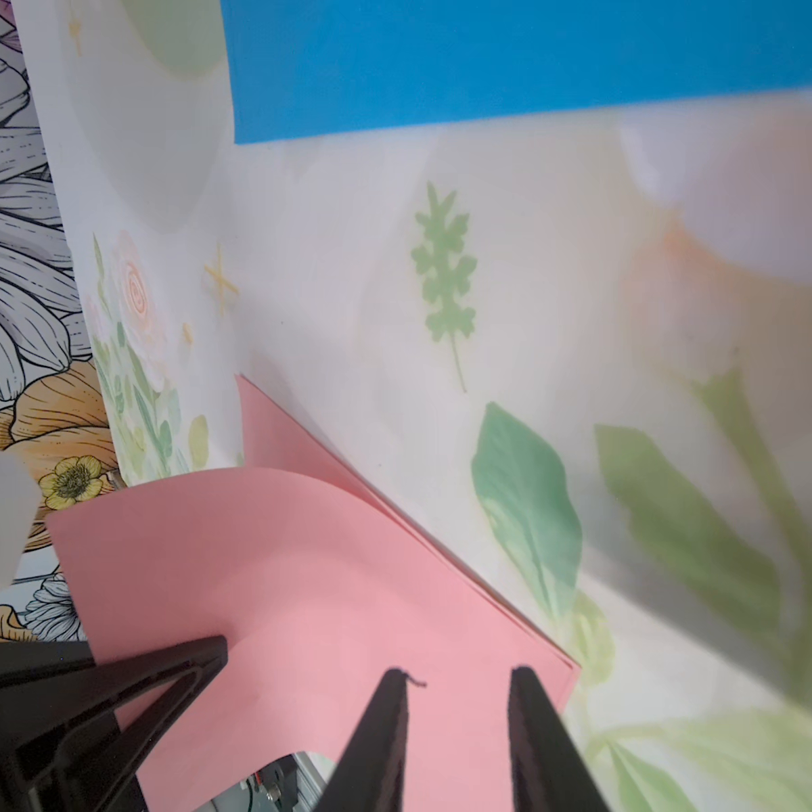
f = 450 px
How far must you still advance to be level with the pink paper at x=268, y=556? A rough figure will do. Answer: 0.09 m
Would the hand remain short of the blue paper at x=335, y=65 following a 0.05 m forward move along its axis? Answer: Yes
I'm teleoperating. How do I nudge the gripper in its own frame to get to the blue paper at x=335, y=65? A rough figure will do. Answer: 0.03 m to the left / 0.11 m up / 0.08 m forward
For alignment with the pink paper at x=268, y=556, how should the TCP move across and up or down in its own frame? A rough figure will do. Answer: 0.09 m to the left / 0.05 m down
